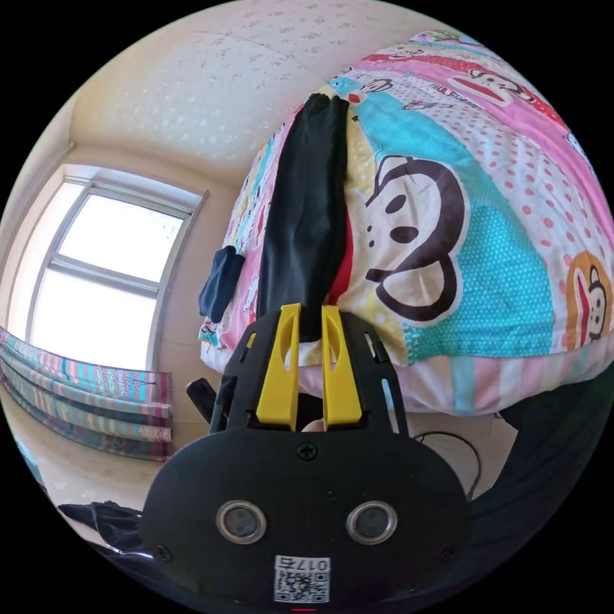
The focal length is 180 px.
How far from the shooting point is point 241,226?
0.70 metres

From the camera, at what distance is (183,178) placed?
106.5 cm

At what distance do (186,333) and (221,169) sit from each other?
1414 millimetres

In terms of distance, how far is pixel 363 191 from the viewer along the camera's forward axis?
0.561 ft

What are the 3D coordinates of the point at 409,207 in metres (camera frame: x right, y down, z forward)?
(0.083, -0.086, 0.117)

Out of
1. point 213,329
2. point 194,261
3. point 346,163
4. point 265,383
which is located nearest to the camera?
point 265,383

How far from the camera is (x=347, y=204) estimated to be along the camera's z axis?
19.1 centimetres

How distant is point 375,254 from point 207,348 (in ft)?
2.12

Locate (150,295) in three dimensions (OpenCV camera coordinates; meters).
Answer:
(-1.117, -0.127, 0.996)

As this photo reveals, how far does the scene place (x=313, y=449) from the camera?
0.05 metres

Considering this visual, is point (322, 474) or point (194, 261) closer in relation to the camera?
point (322, 474)

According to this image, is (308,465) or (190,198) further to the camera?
(190,198)

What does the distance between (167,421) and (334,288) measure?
0.92 metres

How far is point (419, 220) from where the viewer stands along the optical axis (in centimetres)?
10.9

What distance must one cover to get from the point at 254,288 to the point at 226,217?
1310mm

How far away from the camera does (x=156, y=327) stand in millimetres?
896

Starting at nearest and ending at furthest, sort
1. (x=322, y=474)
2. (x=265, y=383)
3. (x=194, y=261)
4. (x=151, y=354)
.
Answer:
(x=322, y=474), (x=265, y=383), (x=151, y=354), (x=194, y=261)

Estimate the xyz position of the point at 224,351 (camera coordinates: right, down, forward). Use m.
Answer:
(-0.213, 0.098, 0.434)

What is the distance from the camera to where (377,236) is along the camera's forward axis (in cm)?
14.4

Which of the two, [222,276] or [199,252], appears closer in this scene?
[222,276]

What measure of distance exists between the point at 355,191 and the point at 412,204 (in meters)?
0.10

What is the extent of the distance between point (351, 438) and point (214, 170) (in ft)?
6.31

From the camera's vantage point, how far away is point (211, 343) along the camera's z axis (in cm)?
51.9
